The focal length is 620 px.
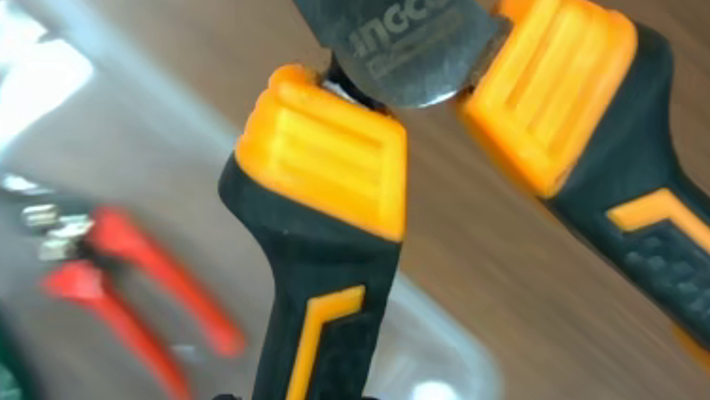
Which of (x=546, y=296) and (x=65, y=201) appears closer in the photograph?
(x=65, y=201)

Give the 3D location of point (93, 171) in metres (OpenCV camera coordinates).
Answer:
(-0.137, -0.015, 0.310)

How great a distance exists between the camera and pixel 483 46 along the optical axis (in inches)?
2.68

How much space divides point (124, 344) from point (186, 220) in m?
0.071

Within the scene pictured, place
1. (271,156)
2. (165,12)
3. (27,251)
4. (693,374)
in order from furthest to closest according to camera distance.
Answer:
(693,374), (165,12), (27,251), (271,156)

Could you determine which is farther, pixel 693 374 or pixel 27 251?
pixel 693 374

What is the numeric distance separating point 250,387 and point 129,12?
0.686ft

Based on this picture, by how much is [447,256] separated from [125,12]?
0.217 metres

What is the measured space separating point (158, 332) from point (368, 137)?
0.888 ft

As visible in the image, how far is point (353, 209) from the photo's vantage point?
0.069 meters

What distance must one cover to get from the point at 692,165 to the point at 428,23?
336 mm

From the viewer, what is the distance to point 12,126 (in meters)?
0.306

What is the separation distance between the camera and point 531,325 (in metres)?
0.335

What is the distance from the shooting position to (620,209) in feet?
0.230

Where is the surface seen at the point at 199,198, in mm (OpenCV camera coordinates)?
(-82, -1, 317)

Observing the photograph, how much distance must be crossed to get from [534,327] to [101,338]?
22.7 centimetres

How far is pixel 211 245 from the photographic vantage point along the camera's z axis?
31.5cm

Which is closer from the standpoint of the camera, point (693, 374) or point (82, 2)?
point (82, 2)

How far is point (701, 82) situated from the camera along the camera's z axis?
0.359 metres

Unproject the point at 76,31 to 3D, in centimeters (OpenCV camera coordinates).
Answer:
(-14.9, -9.0, 31.6)

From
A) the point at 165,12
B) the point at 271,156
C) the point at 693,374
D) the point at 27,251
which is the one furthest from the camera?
the point at 693,374

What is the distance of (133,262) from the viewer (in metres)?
0.309

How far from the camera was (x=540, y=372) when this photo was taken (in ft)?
1.094
